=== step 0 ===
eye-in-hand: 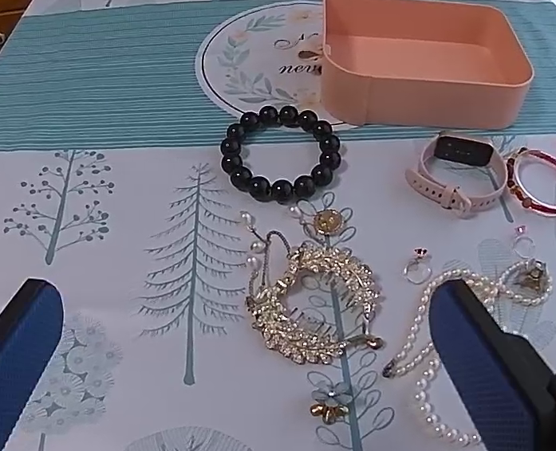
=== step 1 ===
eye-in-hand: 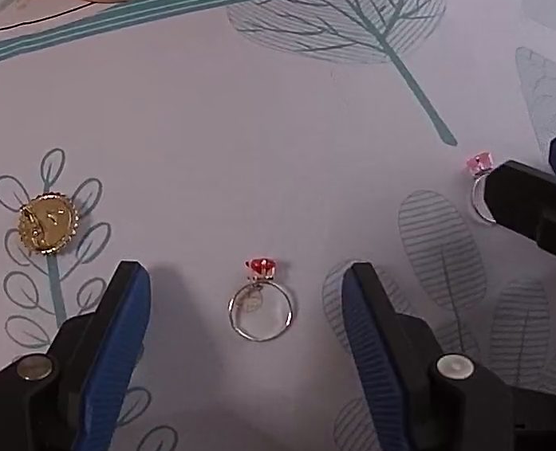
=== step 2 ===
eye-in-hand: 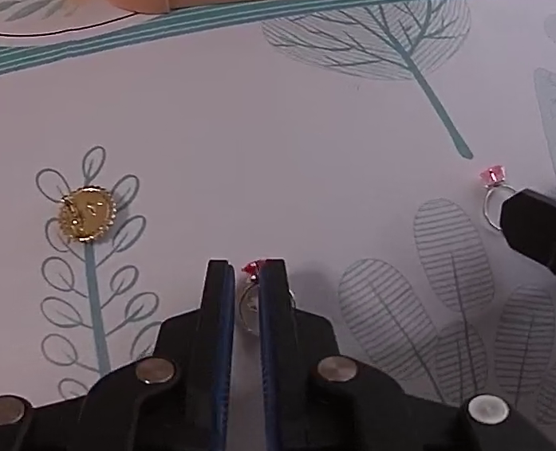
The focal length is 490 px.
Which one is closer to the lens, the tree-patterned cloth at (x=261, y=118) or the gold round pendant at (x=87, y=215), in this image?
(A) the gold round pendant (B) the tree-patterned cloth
A
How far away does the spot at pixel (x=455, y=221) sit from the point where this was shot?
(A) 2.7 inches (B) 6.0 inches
B
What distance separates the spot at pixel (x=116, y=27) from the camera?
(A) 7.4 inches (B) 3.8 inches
A
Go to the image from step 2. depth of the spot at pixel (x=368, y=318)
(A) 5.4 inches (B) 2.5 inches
A
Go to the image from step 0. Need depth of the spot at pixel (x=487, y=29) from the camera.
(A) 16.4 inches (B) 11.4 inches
A
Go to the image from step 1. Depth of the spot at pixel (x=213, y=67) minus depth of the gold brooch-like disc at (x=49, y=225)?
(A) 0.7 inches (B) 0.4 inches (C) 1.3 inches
C
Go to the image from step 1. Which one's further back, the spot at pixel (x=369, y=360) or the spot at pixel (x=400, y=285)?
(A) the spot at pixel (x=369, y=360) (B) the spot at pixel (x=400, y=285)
B
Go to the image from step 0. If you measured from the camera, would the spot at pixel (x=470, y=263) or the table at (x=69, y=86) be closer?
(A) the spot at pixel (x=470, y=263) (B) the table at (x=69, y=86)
A
